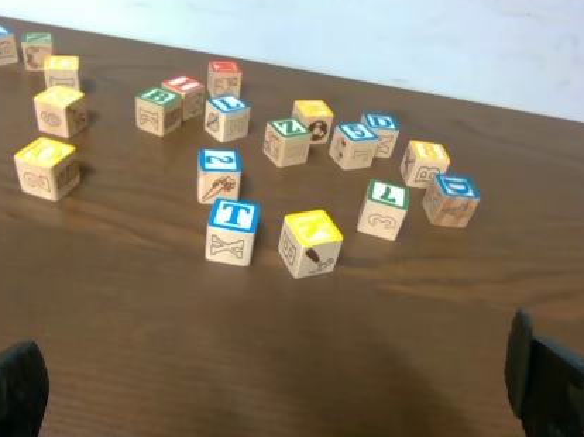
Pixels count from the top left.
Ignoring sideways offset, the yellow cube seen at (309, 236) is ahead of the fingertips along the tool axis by 18 centimeters.
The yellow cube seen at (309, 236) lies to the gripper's right.
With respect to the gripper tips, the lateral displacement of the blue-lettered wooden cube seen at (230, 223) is 3 centimeters left.
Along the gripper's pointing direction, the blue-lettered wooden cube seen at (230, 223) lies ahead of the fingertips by 18 centimeters.
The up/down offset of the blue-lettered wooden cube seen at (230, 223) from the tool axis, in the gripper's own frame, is 5 centimeters down.
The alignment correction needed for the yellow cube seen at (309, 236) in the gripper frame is 2 centimeters right and 6 centimeters down.
